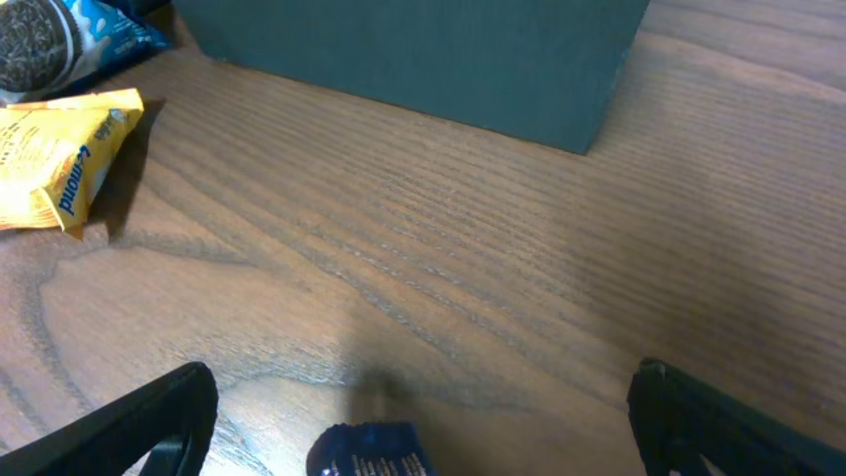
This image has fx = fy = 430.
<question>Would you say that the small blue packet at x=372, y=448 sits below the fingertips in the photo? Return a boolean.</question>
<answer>True.</answer>
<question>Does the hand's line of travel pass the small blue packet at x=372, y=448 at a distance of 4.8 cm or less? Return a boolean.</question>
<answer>True</answer>
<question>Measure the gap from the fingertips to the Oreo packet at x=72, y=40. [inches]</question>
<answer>Approximately 9.3 in.</answer>
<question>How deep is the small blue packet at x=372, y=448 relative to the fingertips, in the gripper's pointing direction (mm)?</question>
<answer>Looks like 11 mm.</answer>
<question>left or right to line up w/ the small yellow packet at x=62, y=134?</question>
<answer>Confirmed: left.</answer>
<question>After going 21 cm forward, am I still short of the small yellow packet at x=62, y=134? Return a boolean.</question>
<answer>False</answer>
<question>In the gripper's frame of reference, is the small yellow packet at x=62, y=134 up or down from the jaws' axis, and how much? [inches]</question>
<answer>The gripper should go 1.4 in up.</answer>
